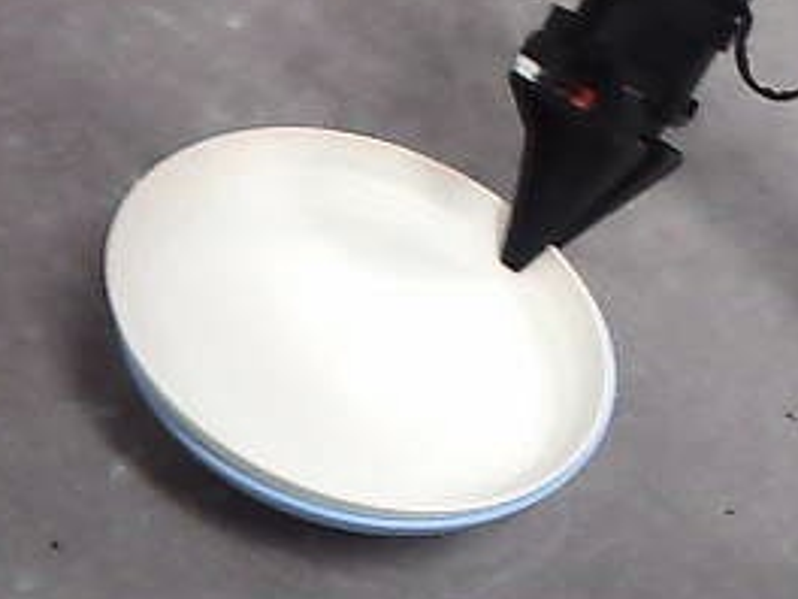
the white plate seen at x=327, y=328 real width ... 8.3 inches
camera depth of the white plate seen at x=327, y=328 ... 22.9 inches
